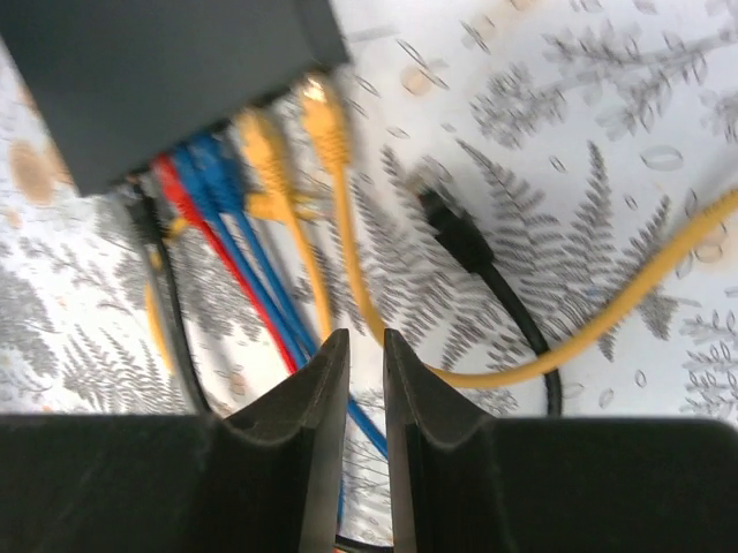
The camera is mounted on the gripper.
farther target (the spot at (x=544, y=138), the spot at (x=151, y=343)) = spot at (x=151, y=343)
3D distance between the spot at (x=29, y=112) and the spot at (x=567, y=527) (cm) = 34
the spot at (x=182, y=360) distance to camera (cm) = 27
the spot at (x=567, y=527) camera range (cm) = 3
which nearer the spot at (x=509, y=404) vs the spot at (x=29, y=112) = spot at (x=509, y=404)
